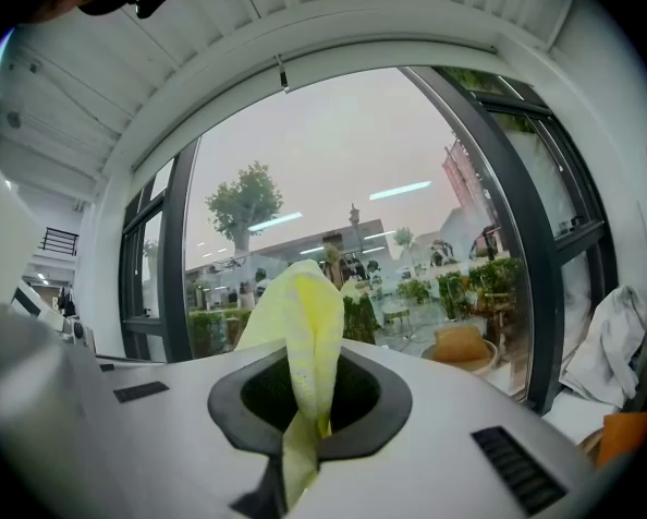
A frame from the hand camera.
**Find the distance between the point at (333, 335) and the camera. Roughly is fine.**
Around 9 cm.

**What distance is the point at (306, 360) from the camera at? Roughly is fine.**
About 9 cm.

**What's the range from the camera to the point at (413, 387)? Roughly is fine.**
Maybe 7 cm.

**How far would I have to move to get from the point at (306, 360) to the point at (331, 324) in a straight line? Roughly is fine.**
Somewhere around 3 cm.

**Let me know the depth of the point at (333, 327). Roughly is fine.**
9 cm.

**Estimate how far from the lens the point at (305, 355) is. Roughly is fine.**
Roughly 9 cm.

